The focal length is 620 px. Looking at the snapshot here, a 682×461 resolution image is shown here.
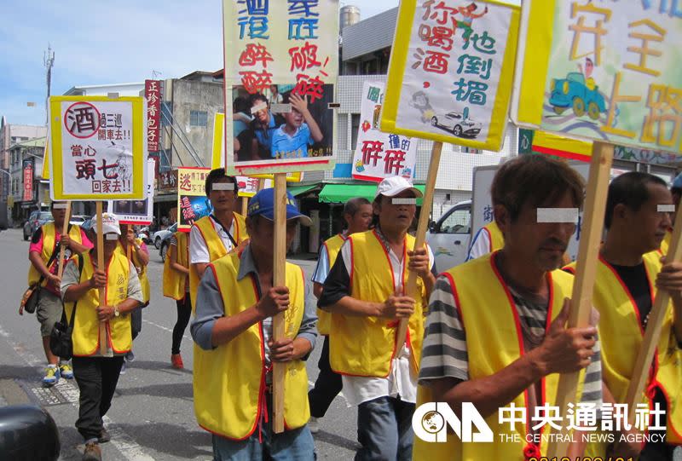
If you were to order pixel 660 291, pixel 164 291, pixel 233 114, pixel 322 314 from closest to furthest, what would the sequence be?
pixel 660 291, pixel 233 114, pixel 322 314, pixel 164 291

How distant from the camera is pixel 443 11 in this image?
2990 millimetres

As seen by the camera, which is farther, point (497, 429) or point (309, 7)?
point (309, 7)

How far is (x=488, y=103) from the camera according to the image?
3012 millimetres

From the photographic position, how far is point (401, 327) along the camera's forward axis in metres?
3.39

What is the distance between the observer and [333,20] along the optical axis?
3.04 meters

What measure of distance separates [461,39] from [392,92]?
42 centimetres

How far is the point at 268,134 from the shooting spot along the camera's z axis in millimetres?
3041

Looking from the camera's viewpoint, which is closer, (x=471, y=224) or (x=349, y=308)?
(x=349, y=308)

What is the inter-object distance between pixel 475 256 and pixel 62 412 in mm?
3809

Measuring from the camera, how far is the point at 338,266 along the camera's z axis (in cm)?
355

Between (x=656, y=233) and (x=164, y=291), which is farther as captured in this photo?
(x=164, y=291)

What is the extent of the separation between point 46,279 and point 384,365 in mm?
4551

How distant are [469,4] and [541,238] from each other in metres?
1.69

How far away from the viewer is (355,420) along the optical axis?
5.23 meters

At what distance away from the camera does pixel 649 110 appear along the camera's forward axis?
1.91m

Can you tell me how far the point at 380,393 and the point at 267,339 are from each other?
2.73 ft

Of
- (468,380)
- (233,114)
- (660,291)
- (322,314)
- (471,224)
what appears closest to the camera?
(468,380)

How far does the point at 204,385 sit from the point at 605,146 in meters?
1.95

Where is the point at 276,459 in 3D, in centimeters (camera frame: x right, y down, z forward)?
(-29, 103, 276)

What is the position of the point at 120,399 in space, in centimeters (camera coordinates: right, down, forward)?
(-209, 160, 584)

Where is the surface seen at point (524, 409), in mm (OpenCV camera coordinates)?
(536, 522, 1802)

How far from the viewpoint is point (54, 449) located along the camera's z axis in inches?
73.4
